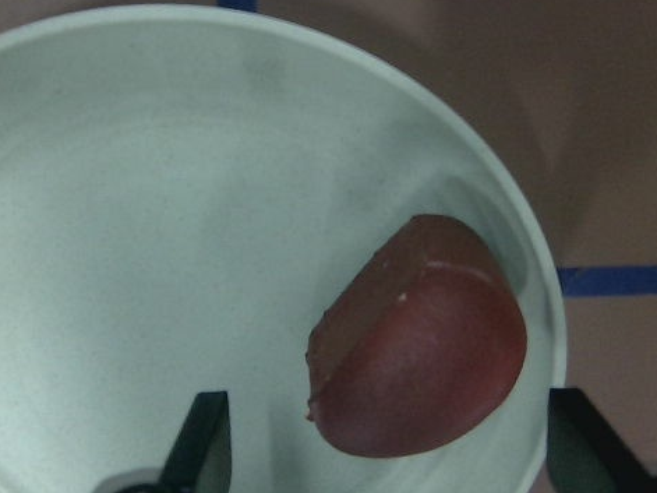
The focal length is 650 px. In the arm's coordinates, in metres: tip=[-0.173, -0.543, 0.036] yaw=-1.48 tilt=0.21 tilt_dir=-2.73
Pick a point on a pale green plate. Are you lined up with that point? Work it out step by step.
Pale green plate: pixel (138, 194)
Where the gripper would land: (385, 415)
Gap right in the image ≈ -0.063 m
Gap up in the image ≈ 0.048 m
Image right, in the arm's axes = (cos(yaw), sin(yaw)) = (cos(-1.48), sin(-1.48)) = (0.091, -0.996)
Image up, in the arm's axes = (-sin(yaw), cos(yaw)) = (0.996, 0.091)
Move = gap right × image right + gap up × image up = -0.063 × (0.091, -0.996) + 0.048 × (0.996, 0.091) = (0.042, 0.067) m
Target = tip + move = (-0.173, -0.543) + (0.042, 0.067) = (-0.131, -0.476) m
Length of the move = √(0.042² + 0.067²) = 0.079 m
Lined up (within 0.02 m)? 0.079 ≥ 0.02, so no
